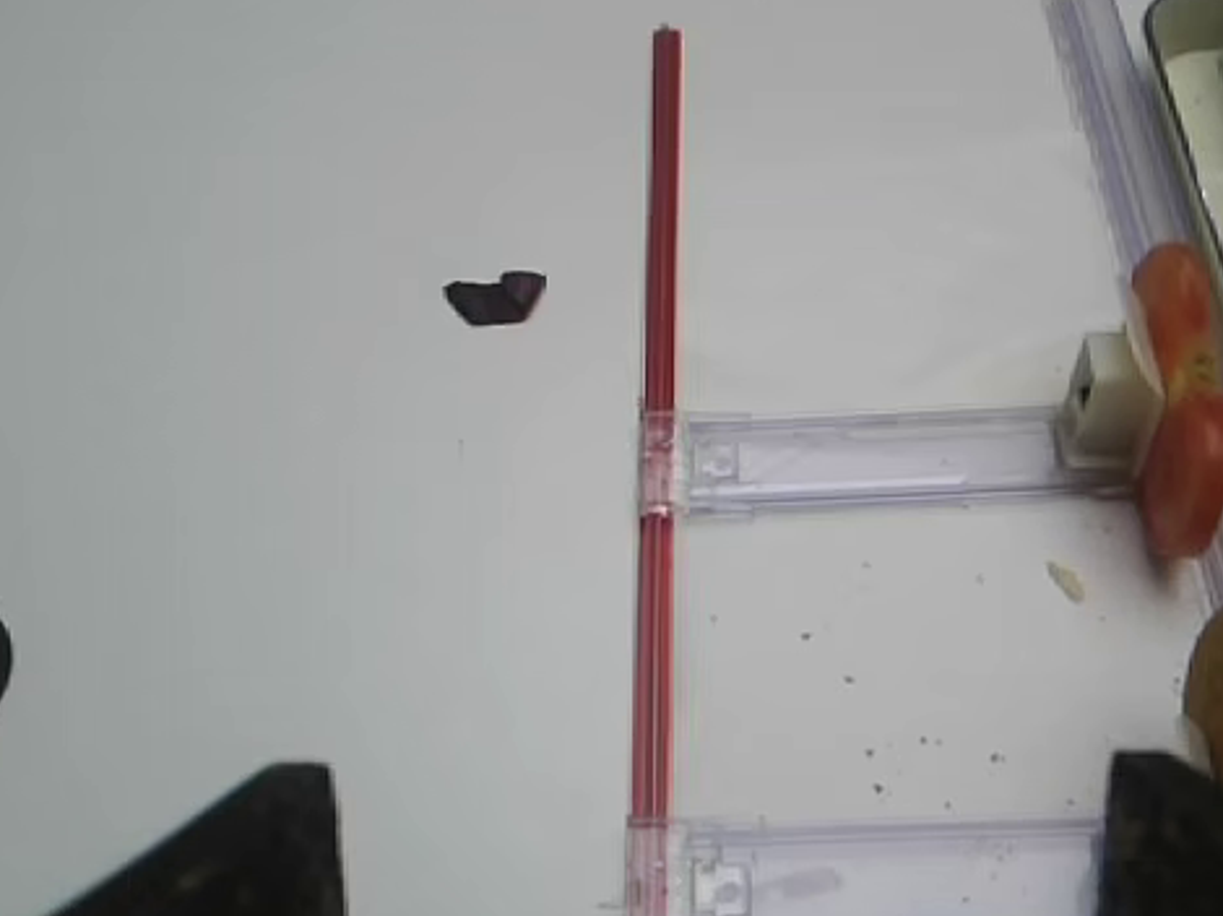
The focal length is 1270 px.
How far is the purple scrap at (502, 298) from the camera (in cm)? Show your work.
Physical size ≈ 3.2 cm
Endpoints: (451, 306), (541, 293)
Size in pixels = sqrt((541 - 451)^2 + (306 - 293)^2) = 91 px
Distance from the camera = focal length * physical size / size in pixels = 1270 * 3.2 / 91 = 44.7 cm
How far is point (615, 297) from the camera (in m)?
0.454
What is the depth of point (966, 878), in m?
0.331
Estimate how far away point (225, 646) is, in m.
0.385
